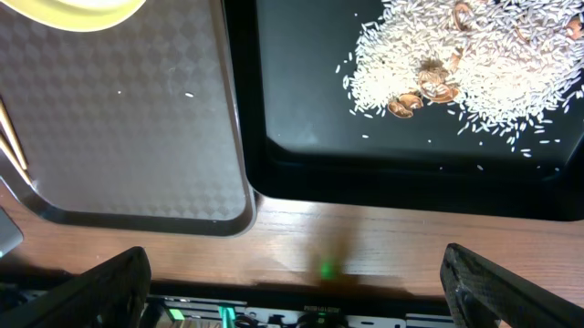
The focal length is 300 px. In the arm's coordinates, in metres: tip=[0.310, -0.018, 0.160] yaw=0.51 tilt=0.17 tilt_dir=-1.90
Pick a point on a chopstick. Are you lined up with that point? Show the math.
Chopstick: pixel (23, 163)
Going straight down, the gripper lands at: (317, 97)
Offset right in the image ≈ -0.332 m
Offset up in the image ≈ -0.095 m
Image right, in the arm's axes = (cos(yaw), sin(yaw)) = (cos(0.51), sin(0.51)) = (0.873, 0.488)
Image up, in the arm's axes = (-sin(yaw), cos(yaw)) = (-0.488, 0.873)
Move = offset right × image right + offset up × image up = -0.332 × (0.873, 0.488) + (-0.095) × (-0.488, 0.873) = (-0.243, -0.245) m
Goal = tip + move = (0.310, -0.018) + (-0.243, -0.245) = (0.067, -0.263) m
Distance to move = √((-0.243)² + (-0.245)²) = 0.345 m
Lined up (within 0.02 m)? 0.345 ≥ 0.02, so no
